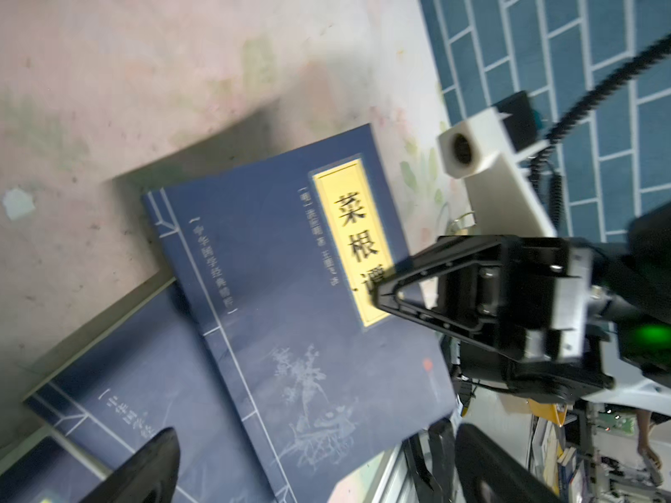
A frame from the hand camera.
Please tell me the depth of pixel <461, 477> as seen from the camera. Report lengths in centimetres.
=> roughly 8.6 centimetres
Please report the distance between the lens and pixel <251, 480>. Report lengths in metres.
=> roughly 0.154 metres
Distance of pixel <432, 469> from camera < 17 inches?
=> yes
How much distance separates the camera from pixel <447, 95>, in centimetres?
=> roughly 56.2 centimetres
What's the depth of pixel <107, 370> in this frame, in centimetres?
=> roughly 11.2 centimetres
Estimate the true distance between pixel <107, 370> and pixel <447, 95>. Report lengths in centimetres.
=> roughly 62.7 centimetres
